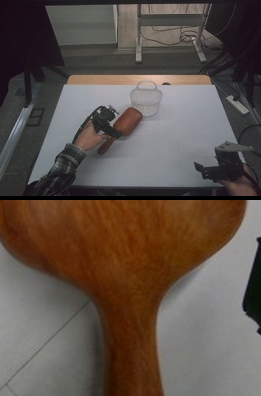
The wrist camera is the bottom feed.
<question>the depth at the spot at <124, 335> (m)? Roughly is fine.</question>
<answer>Estimated at 0.11 m.</answer>
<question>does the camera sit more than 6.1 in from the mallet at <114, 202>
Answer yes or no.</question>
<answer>No.</answer>
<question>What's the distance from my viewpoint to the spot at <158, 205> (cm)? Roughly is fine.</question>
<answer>Close to 11 cm.</answer>
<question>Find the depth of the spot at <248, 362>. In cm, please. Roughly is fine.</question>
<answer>I'd estimate 16 cm.</answer>
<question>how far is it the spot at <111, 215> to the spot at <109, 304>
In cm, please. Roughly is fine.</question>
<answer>I'd say 3 cm.</answer>
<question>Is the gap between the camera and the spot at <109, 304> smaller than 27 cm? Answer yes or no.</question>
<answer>Yes.</answer>
